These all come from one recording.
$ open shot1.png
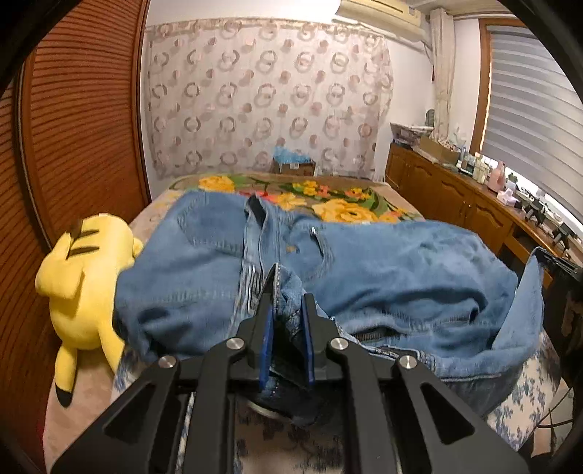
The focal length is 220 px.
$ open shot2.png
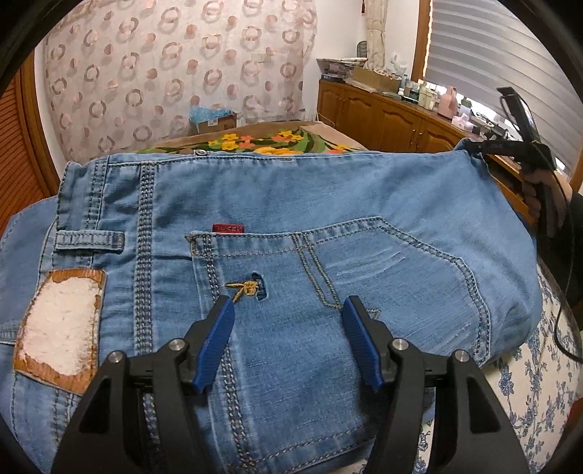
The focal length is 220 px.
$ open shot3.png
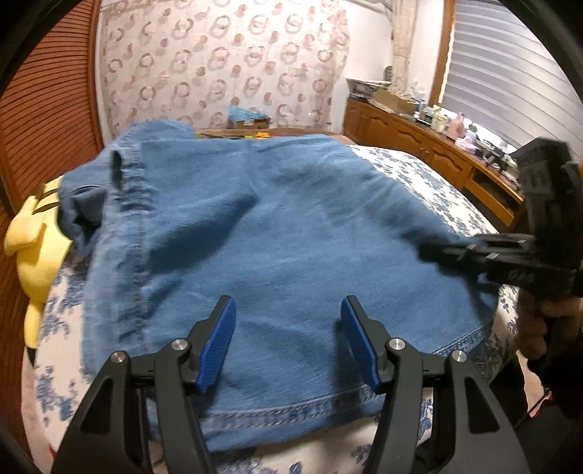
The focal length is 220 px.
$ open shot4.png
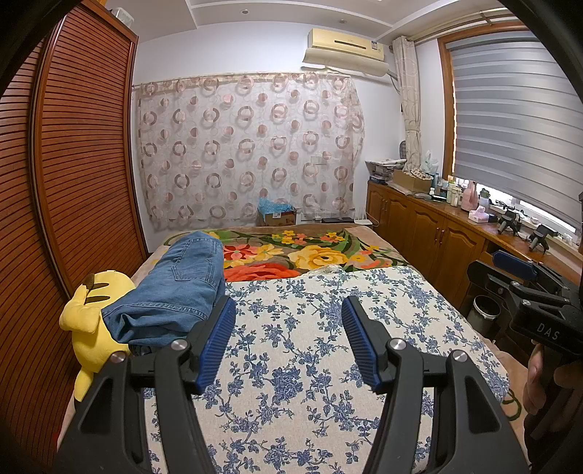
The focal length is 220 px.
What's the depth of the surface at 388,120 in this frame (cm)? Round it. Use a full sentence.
From the viewpoint of this photo, the surface at 388,120 is 206 cm away.
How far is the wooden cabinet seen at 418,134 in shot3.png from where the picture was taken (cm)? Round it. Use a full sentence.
The camera sees the wooden cabinet seen at 418,134 in shot3.png at a depth of 127 cm.
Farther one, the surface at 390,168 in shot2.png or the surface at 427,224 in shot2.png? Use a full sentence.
Of the surface at 390,168 in shot2.png and the surface at 427,224 in shot2.png, the camera is farther from the surface at 390,168 in shot2.png.
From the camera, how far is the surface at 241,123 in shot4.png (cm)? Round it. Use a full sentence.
Seen from the camera, the surface at 241,123 in shot4.png lies at a depth of 184 cm.
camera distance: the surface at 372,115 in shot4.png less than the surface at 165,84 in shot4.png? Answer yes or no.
no
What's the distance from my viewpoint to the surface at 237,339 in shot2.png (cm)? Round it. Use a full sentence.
The surface at 237,339 in shot2.png lies at roughly 10 cm from the camera.
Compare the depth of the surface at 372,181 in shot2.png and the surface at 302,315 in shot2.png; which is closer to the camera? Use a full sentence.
Comparing the surface at 372,181 in shot2.png and the surface at 302,315 in shot2.png, the smaller distance from the camera belongs to the surface at 302,315 in shot2.png.
